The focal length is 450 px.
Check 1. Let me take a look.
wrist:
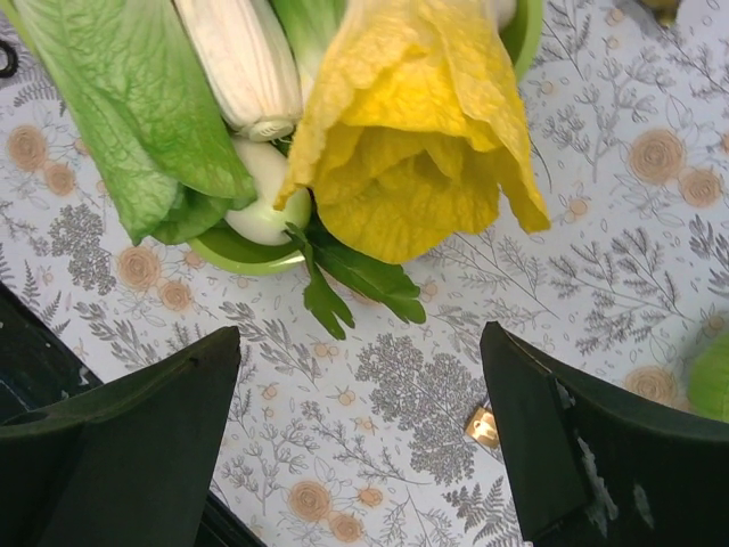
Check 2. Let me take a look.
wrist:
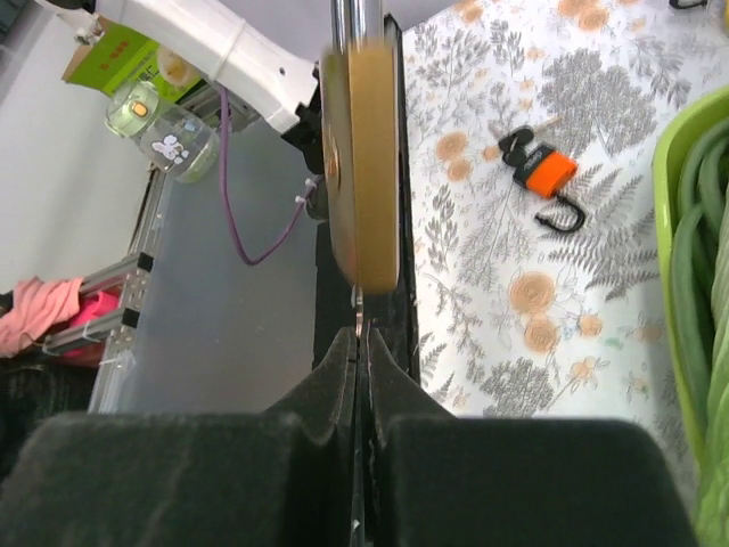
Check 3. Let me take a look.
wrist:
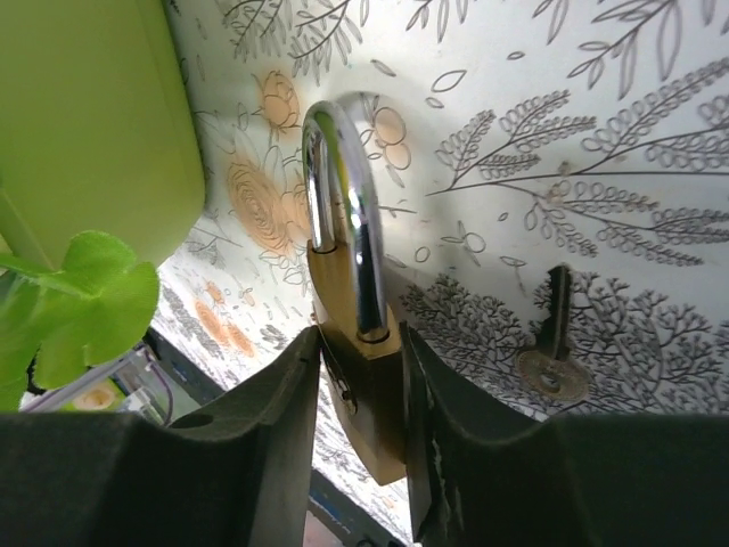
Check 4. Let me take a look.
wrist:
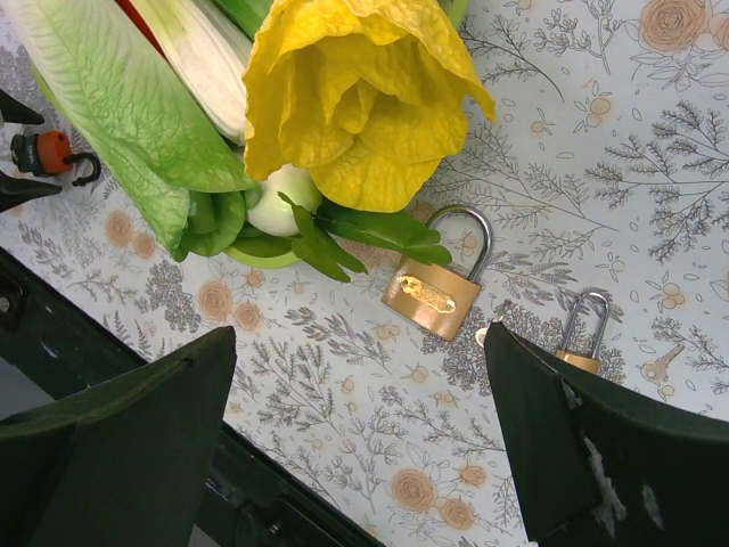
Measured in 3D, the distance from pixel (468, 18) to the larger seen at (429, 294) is 212 mm.
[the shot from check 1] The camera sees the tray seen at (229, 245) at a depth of 309 mm.
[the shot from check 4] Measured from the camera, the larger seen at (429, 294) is 351 mm away.
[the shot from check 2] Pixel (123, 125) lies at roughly 733 mm from the camera.
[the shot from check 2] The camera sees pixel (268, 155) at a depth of 738 mm.
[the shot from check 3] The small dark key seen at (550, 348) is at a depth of 115 mm.
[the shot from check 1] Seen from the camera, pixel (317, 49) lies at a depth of 269 mm.
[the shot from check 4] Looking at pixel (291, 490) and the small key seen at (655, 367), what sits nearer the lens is the small key seen at (655, 367).
